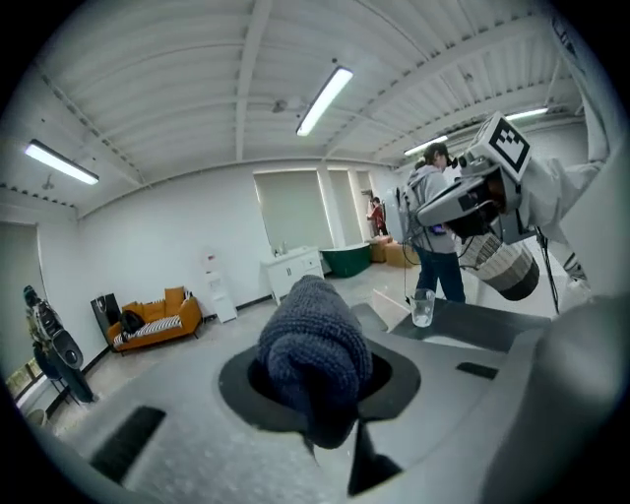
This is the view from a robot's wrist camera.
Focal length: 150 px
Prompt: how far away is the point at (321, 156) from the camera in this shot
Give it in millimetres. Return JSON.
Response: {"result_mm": 3024}

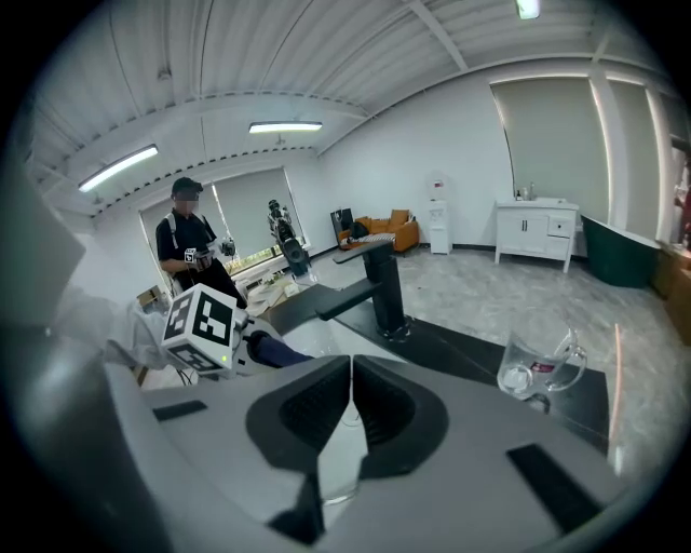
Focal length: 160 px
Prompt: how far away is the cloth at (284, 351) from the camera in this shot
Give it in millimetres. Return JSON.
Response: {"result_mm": 236}

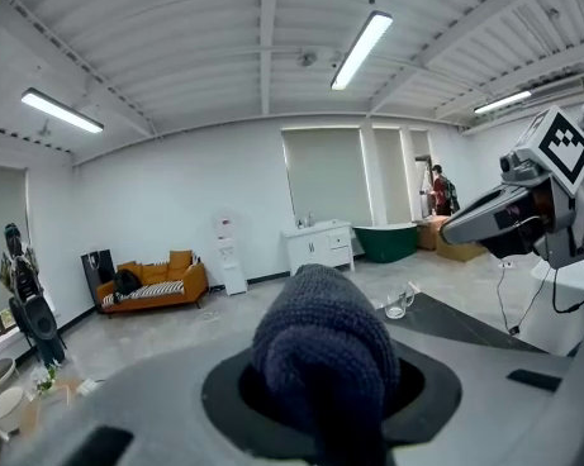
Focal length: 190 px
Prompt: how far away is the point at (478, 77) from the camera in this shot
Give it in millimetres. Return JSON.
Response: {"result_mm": 1621}

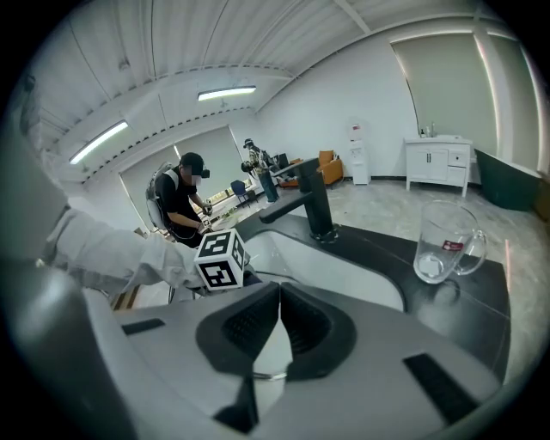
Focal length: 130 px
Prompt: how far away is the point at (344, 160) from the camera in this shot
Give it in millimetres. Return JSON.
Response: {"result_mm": 2630}

